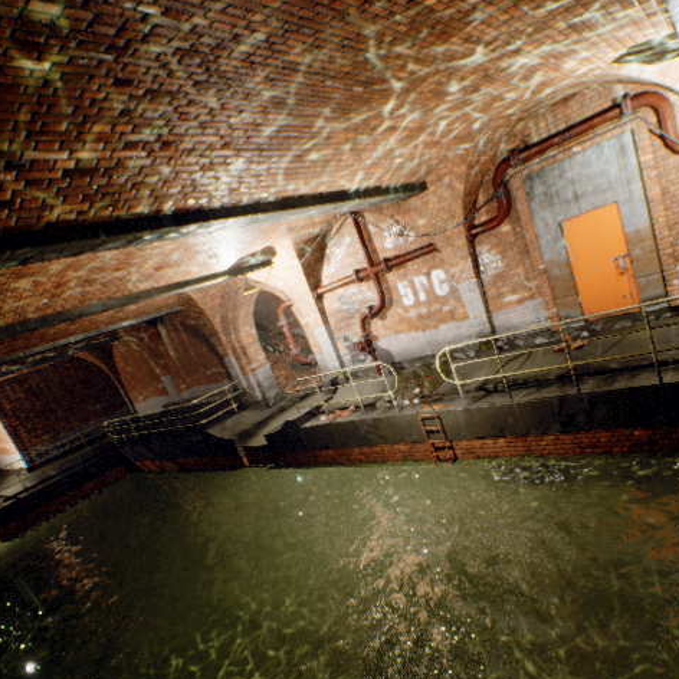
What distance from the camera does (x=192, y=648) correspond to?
44.4ft

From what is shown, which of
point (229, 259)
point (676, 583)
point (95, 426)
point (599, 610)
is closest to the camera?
point (676, 583)

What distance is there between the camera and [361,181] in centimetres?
749

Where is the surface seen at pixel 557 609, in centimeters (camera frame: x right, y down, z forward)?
(454, 562, 863)

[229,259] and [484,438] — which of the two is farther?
[229,259]

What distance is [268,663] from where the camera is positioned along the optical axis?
38.0 feet

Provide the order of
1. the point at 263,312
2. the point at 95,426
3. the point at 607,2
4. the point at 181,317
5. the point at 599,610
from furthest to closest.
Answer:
1. the point at 263,312
2. the point at 95,426
3. the point at 181,317
4. the point at 599,610
5. the point at 607,2

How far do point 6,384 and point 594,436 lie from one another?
22803 mm

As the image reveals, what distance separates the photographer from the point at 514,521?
30.1 ft

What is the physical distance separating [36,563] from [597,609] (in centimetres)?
1974

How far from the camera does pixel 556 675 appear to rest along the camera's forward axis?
7.71 meters

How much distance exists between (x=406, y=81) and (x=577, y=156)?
519cm

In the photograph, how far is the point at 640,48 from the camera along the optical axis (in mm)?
5769

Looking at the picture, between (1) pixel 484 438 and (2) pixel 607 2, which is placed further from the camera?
(1) pixel 484 438

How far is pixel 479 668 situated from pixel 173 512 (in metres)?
15.4

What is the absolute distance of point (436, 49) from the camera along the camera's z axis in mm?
4406

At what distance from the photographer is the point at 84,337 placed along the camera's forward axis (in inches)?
552

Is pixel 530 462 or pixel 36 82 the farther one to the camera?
pixel 530 462

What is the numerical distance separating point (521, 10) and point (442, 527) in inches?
388

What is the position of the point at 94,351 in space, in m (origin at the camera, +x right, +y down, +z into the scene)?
(-11.12, 0.72, 22.56)

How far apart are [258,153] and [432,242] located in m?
6.61

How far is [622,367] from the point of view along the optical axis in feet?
25.3

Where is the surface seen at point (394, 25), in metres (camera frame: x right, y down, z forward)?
(0.45, -2.35, 3.72)
